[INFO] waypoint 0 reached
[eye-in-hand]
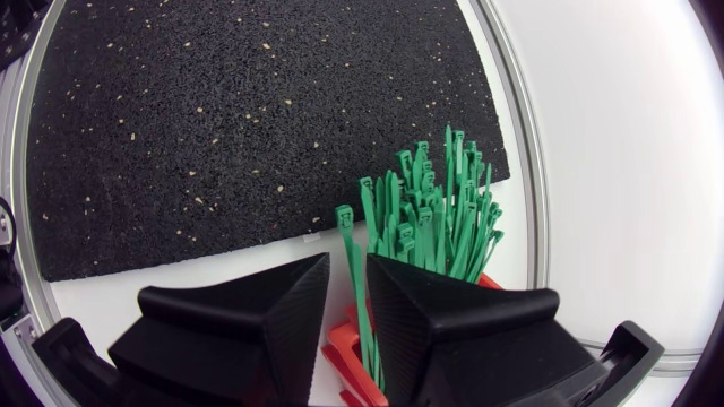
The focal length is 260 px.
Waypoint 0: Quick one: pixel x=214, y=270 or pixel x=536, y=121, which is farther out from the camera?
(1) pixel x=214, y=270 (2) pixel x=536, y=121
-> 2
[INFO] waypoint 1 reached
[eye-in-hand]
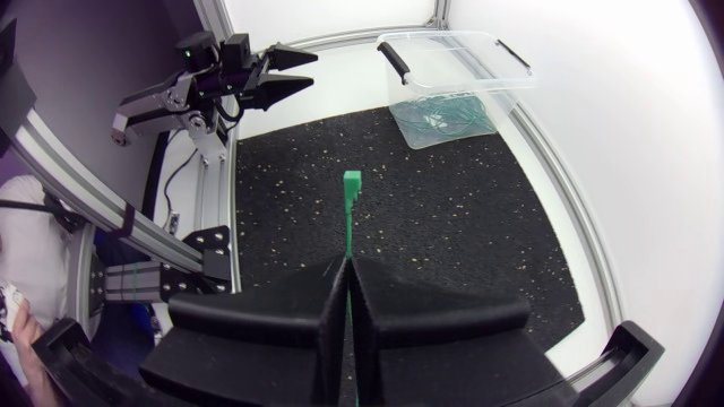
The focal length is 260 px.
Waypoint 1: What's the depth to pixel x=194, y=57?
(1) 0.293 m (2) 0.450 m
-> 1
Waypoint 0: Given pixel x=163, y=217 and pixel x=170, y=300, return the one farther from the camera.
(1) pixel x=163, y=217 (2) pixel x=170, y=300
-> 1
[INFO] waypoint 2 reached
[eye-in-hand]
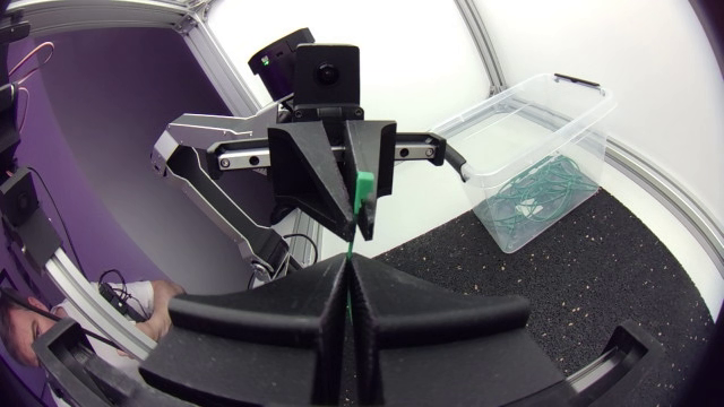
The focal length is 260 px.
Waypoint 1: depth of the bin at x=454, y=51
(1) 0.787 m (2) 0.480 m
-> 2
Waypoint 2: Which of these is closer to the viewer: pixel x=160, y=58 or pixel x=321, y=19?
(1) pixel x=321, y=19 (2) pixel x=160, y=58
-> 1
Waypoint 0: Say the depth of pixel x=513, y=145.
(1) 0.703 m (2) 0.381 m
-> 2
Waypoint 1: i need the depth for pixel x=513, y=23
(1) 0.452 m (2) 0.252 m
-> 1
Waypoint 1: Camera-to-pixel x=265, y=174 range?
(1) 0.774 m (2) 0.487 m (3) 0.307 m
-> 2
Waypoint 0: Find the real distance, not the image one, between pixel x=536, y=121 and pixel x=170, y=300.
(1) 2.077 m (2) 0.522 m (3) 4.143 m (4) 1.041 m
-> 2
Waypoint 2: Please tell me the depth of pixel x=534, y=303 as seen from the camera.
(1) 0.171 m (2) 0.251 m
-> 2
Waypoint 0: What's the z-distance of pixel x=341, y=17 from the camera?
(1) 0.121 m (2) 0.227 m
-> 2
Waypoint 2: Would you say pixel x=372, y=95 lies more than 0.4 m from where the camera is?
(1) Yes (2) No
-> 1
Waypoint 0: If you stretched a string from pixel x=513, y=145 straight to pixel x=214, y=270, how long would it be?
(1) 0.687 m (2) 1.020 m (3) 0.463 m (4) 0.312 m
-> 3
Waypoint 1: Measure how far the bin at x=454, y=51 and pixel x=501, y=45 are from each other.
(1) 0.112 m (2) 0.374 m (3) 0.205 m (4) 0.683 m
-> 1
